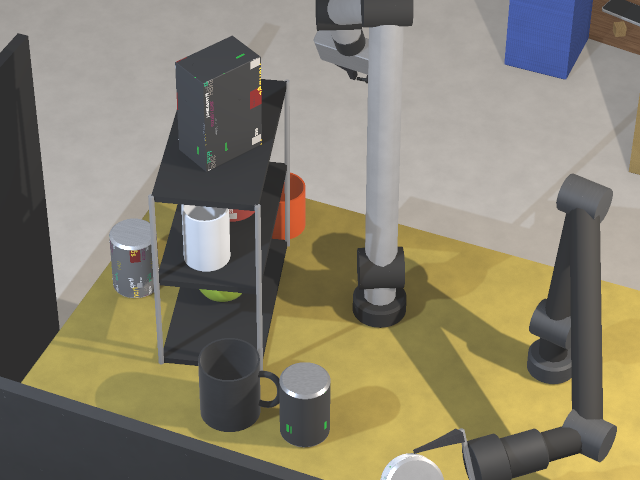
the mug @ <232, 385> depth estimate ... 2.96 m.
range to the spot at pixel <362, 37> ... 3.25 m.
distance from the can @ <132, 258> to the spot at pixel <362, 37> ... 0.51 m.
point-to-point distance the box @ <219, 103>–the mug @ <232, 385> ... 0.41 m.
Euclidean distance the spot at pixel <358, 66> to the spot at pixel <220, 366> ... 0.57 m.
the spot at pixel <246, 114> depth (from camera) ... 2.94 m.
